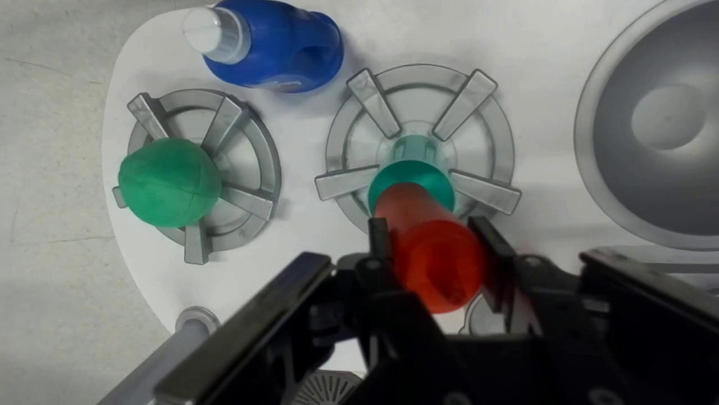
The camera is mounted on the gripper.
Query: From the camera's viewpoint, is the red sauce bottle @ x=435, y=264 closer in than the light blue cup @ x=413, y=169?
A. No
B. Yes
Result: B. Yes
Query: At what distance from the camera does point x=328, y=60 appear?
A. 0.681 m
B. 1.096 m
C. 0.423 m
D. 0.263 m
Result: D. 0.263 m
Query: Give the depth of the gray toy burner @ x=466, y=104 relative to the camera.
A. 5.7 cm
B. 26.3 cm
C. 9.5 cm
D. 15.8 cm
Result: B. 26.3 cm
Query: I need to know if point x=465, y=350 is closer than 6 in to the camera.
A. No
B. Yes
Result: B. Yes
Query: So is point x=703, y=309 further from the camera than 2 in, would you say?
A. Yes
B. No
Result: A. Yes
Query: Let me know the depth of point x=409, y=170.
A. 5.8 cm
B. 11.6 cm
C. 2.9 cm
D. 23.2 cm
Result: D. 23.2 cm
